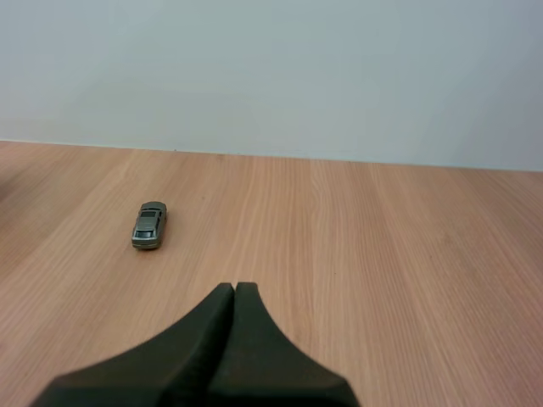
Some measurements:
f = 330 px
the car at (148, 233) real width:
26 mm
